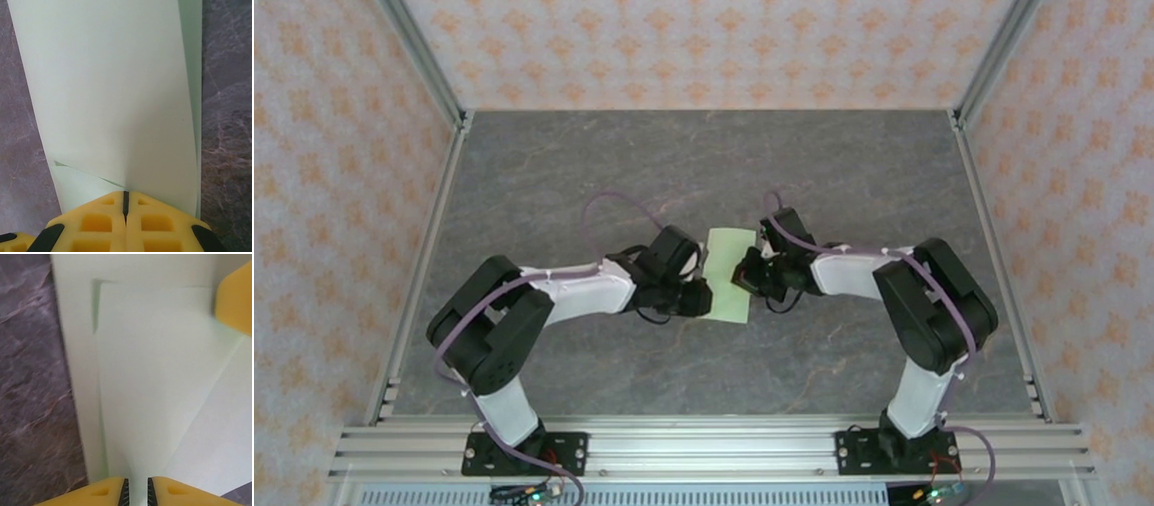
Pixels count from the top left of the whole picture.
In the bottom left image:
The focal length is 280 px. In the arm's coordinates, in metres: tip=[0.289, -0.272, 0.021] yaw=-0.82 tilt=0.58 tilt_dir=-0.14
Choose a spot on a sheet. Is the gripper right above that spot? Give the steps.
Sheet: pixel (151, 391)
Spot straight below the gripper: (126, 478)
Error right in the picture: about 0.011 m
Error up in the picture: about 0.031 m
Picture right, in the arm's axes = (cos(yaw), sin(yaw)) = (cos(-0.82), sin(-0.82)) = (0.682, -0.731)
Picture up, in the arm's axes = (-sin(yaw), cos(yaw)) = (0.731, 0.682)
Move = error right * picture right + error up * picture up = 0.011 * (0.682, -0.731) + 0.031 * (0.731, 0.682) = (0.030, 0.013) m
Target = tip + move = (0.289, -0.272) + (0.030, 0.013) = (0.319, -0.259) m
Distance to move = sqrt(0.030^2 + 0.013^2) = 0.033 m
Lined up (within 0.02 m)? 0.033 >= 0.02, so no
